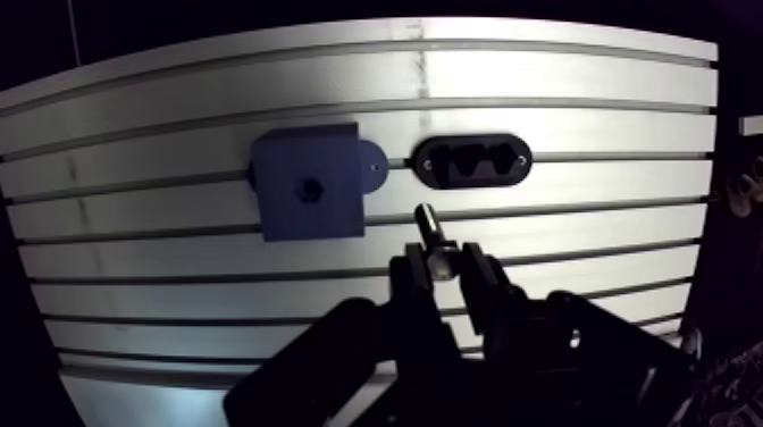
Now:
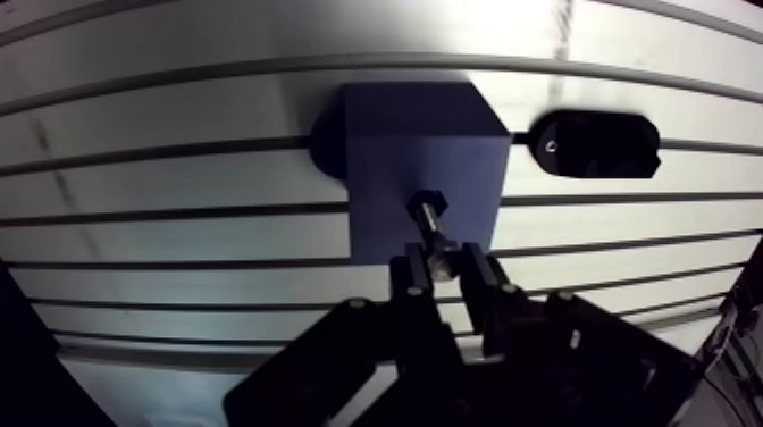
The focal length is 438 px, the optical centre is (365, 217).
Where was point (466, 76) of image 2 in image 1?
[353, 118]
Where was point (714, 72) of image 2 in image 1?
[574, 88]
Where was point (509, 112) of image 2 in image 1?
[391, 143]
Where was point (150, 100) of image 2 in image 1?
[148, 144]
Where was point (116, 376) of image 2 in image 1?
[106, 394]
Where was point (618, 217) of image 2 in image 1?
[516, 230]
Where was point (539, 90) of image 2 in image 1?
[412, 123]
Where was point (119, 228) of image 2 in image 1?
[120, 246]
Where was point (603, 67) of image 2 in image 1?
[464, 100]
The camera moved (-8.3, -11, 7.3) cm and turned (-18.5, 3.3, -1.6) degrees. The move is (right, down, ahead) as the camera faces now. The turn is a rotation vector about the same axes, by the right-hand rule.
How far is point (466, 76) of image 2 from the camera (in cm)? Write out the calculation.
In image 1: (353, 118)
Lens distortion: too large to triangulate
Estimated depth ≈ 23.8 cm
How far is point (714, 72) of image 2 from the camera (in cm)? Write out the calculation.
In image 1: (574, 88)
Lens distortion: too large to triangulate
Estimated depth ≈ 22.9 cm
